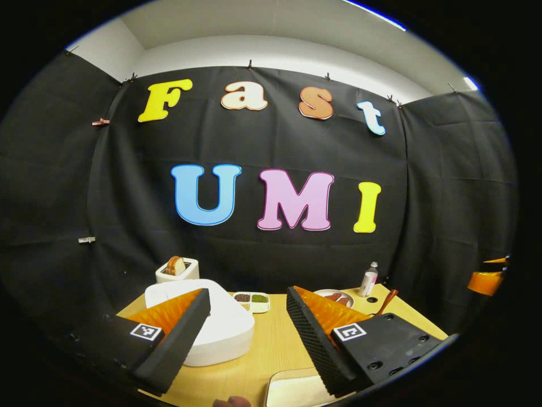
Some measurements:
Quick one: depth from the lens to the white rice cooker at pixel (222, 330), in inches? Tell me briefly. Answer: Roughly 10.7 in.
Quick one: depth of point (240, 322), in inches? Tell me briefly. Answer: Roughly 12.2 in.
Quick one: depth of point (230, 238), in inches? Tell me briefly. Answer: Roughly 31.8 in.
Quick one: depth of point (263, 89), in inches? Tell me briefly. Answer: Roughly 32.4 in.
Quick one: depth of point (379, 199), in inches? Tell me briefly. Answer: Roughly 35.1 in.
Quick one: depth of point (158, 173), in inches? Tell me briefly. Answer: Roughly 29.6 in.
